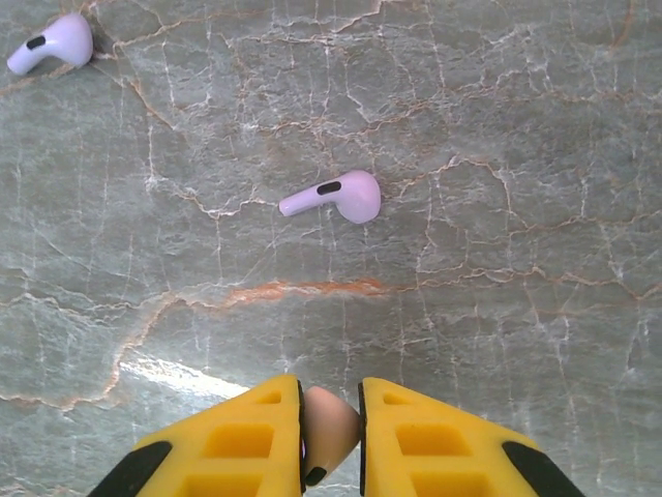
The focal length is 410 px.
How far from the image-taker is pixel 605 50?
0.424 feet

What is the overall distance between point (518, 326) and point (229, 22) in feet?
0.47

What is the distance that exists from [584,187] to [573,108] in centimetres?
2.6

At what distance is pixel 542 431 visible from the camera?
129 mm

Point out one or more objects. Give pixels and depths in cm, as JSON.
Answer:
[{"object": "tabletop", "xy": [497, 155], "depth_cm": 13.1}, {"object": "pink earbud", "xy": [329, 435], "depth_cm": 8.4}]

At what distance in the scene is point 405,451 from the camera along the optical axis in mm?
70

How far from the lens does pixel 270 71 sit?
138 mm

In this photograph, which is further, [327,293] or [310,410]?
[327,293]

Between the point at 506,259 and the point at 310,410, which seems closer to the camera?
the point at 310,410

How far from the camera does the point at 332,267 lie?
135 mm

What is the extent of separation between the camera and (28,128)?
14.5cm

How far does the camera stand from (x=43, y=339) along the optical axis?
143 mm

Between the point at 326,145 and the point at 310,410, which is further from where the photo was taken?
the point at 326,145

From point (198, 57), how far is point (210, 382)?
113 mm

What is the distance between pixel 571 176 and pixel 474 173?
0.03m

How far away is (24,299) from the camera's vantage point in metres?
0.14

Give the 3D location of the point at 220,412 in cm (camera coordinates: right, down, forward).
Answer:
(-2.1, 3.0, 7.3)

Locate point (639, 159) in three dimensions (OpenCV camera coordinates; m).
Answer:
(0.097, -0.027, 0.128)
